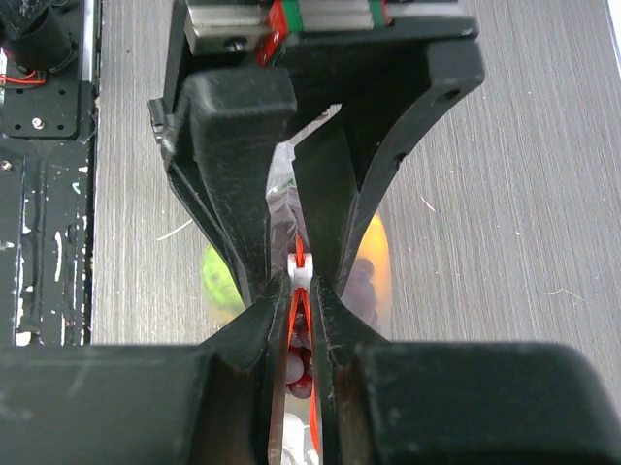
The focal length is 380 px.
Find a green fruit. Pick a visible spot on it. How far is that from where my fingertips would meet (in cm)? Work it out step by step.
Where the fingertips would meet: pixel (299, 282), depth ≈ 14.9 cm
Green fruit: pixel (223, 294), depth ≈ 28.0 cm
Forward = object depth - fingertip depth = 28.0 - 14.9 = 13.1 cm
Right of the fingertips ≈ -5.8 cm
Down from the fingertips ≈ 2.5 cm
Distance = √(forward² + right² + down²) = √(13.1² + (-5.8)² + 2.5²) = 14.5 cm
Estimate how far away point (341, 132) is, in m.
0.143
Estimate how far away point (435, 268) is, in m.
0.446
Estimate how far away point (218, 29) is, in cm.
8.5
